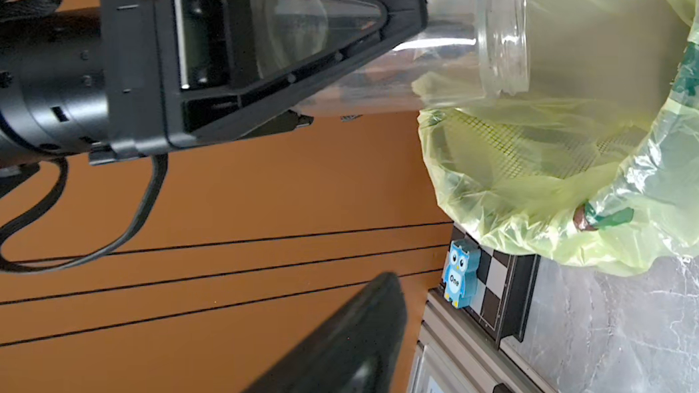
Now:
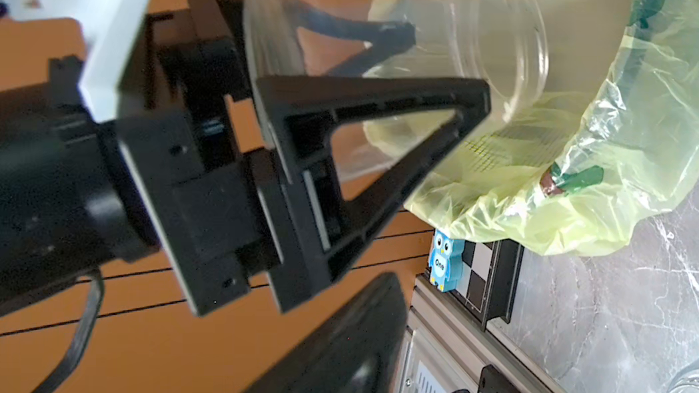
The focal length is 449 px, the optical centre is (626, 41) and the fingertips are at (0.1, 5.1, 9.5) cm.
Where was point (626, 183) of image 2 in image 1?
[653, 224]
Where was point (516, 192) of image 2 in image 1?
[548, 220]
